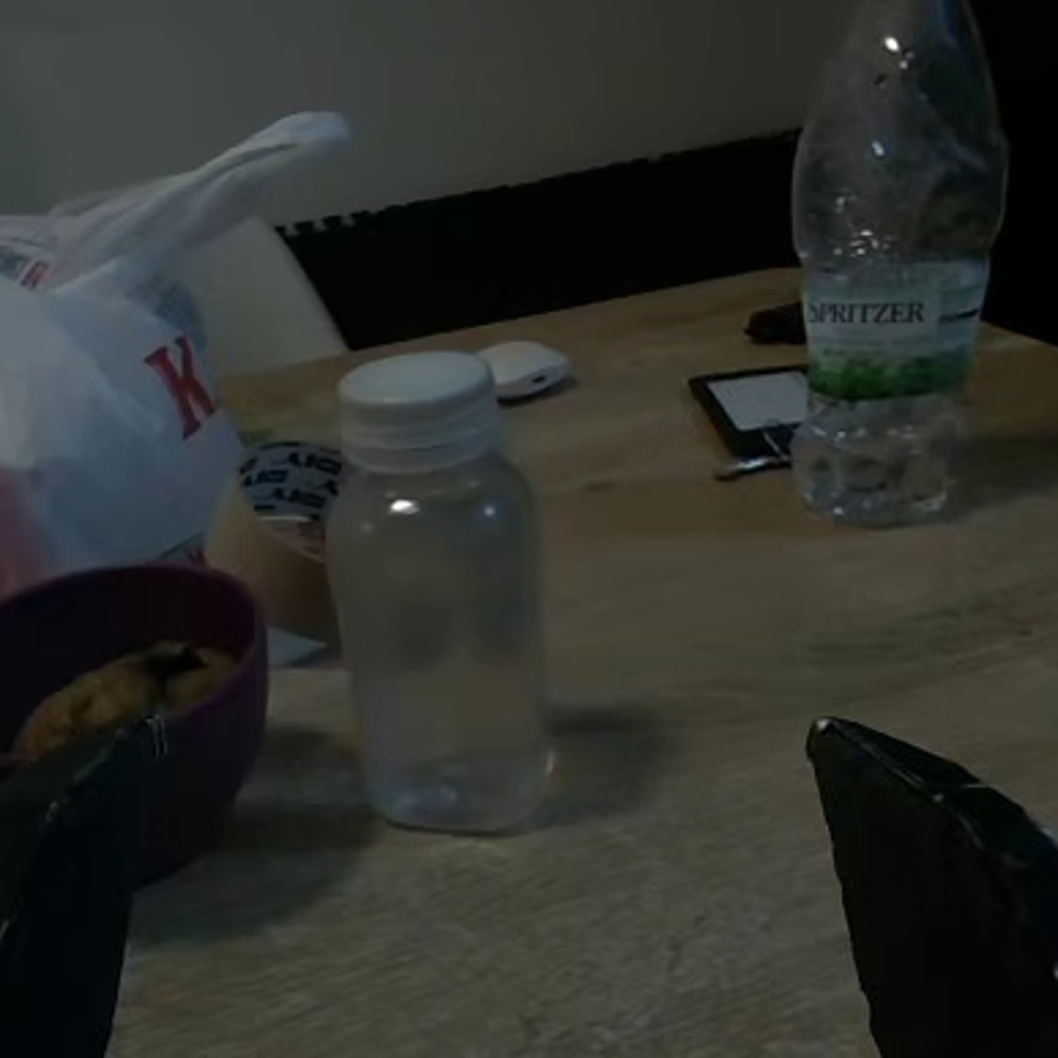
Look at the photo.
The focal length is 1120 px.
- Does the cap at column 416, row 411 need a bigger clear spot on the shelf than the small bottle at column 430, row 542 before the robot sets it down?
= no
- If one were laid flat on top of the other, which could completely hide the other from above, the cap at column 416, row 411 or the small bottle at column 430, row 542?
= the small bottle
